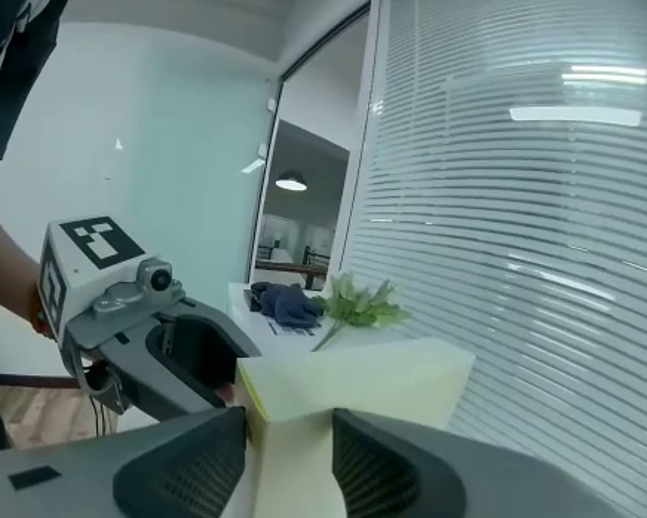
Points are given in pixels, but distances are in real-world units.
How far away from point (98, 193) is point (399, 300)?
1.535 m

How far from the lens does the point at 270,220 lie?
84.93 inches

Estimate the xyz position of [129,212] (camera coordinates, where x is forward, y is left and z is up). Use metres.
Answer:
(1.008, 1.073, 0.310)

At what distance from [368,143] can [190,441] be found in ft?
2.647

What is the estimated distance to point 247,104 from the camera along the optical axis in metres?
1.318

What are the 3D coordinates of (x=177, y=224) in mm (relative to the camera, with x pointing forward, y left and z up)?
(1179, 855, 233)

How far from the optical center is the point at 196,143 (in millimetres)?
1181

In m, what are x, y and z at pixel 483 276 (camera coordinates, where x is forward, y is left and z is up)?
(0.421, -0.328, -0.025)

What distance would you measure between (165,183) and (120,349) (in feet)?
4.519

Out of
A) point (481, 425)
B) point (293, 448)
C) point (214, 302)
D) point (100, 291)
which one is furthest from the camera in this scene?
point (214, 302)

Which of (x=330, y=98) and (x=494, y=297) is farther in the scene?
(x=330, y=98)

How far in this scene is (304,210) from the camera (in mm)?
2272

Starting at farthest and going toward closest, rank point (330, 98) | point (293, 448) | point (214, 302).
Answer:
point (330, 98), point (214, 302), point (293, 448)

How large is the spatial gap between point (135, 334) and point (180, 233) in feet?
4.351

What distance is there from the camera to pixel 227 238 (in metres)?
1.377

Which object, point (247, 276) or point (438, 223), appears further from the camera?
point (247, 276)

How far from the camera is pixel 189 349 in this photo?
0.493ft

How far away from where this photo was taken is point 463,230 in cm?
47.0

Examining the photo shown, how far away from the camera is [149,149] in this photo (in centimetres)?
102.3

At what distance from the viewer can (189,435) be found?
51 millimetres

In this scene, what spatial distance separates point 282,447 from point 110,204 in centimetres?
149.8

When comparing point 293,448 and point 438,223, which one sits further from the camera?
point 438,223

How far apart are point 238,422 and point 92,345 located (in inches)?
4.00
